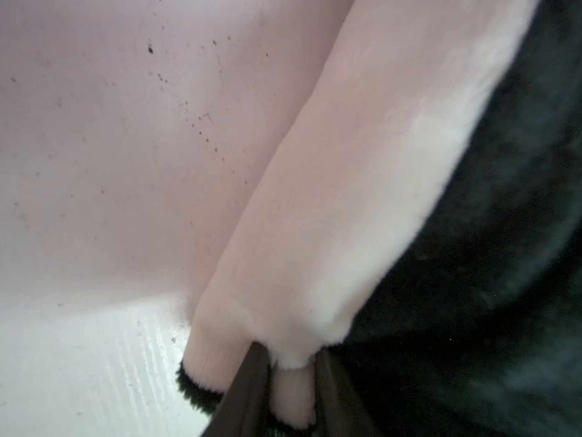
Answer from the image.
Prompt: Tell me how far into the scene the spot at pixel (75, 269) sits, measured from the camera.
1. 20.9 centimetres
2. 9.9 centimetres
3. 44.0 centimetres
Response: 2. 9.9 centimetres

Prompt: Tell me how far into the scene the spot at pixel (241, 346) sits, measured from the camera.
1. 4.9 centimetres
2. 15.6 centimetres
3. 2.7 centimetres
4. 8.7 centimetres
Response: 4. 8.7 centimetres

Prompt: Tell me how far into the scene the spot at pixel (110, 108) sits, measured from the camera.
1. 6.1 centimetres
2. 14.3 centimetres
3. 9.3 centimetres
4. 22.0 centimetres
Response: 3. 9.3 centimetres

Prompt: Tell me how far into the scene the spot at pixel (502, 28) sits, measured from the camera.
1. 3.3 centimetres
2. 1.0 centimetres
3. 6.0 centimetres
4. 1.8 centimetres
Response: 3. 6.0 centimetres

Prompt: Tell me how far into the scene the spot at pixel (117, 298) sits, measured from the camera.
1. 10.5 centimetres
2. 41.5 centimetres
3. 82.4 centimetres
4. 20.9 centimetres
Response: 1. 10.5 centimetres

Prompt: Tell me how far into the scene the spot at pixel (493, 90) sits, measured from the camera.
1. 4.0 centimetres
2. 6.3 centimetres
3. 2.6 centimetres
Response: 2. 6.3 centimetres

